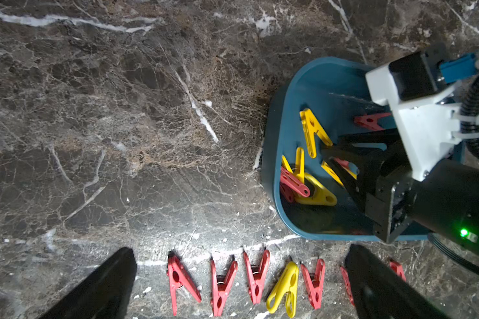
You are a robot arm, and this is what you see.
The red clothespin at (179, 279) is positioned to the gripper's left.
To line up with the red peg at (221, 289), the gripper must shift left.
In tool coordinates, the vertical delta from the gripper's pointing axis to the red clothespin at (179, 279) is 14.6 cm down.
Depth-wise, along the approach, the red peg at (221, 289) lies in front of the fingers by 8.1 cm.
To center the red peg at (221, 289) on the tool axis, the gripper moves 1.9 cm left and 16.9 cm down.
